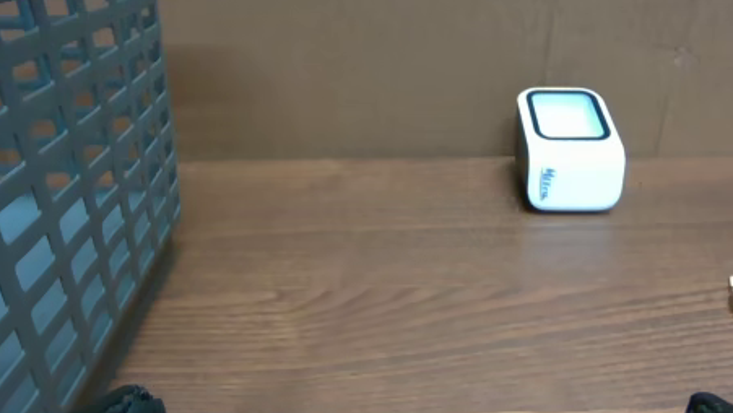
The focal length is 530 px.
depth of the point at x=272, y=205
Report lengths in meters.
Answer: around 0.533 m
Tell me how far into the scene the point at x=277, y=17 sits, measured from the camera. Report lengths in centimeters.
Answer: around 57.7 cm
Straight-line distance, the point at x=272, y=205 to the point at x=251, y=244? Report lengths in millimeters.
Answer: around 73 mm
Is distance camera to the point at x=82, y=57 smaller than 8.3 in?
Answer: no
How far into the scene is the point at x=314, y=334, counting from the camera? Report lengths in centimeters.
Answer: around 36.2 cm
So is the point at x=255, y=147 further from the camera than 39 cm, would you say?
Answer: yes
